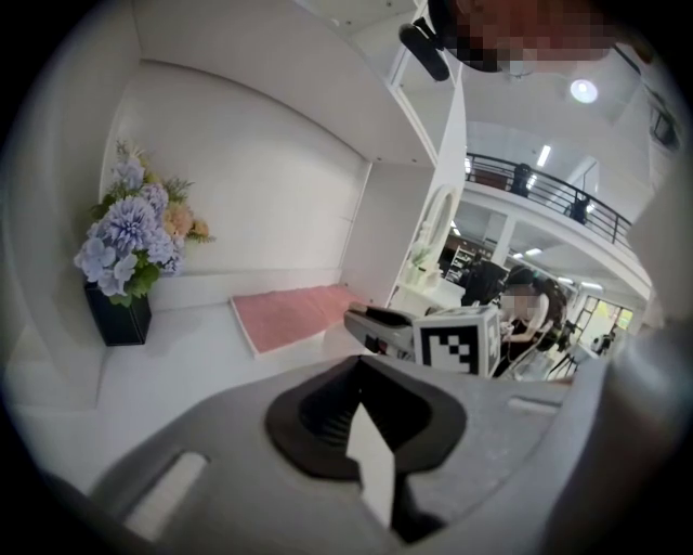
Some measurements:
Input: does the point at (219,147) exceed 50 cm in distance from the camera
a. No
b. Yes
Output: a.
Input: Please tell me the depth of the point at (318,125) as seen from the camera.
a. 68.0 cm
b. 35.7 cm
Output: b.
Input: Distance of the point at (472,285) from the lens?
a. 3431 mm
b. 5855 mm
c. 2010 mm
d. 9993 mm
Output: c.
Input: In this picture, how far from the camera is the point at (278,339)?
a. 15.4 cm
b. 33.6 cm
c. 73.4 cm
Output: b.
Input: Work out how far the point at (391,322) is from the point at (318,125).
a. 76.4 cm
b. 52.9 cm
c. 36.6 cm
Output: b.
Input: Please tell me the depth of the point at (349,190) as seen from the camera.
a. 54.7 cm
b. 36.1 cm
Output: a.
